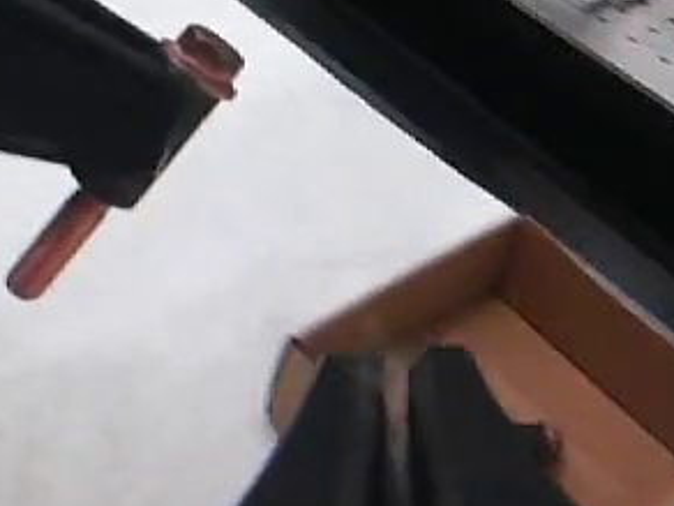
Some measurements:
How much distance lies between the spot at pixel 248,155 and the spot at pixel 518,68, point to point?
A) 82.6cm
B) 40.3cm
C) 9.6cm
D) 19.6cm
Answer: D
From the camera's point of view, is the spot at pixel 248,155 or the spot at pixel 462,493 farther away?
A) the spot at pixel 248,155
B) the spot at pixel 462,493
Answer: A
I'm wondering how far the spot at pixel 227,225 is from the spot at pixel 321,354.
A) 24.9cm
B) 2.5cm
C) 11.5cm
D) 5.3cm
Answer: C
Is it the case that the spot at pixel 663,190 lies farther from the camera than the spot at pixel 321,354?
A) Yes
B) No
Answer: A
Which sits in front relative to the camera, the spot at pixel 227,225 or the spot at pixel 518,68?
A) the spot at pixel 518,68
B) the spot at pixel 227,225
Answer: B
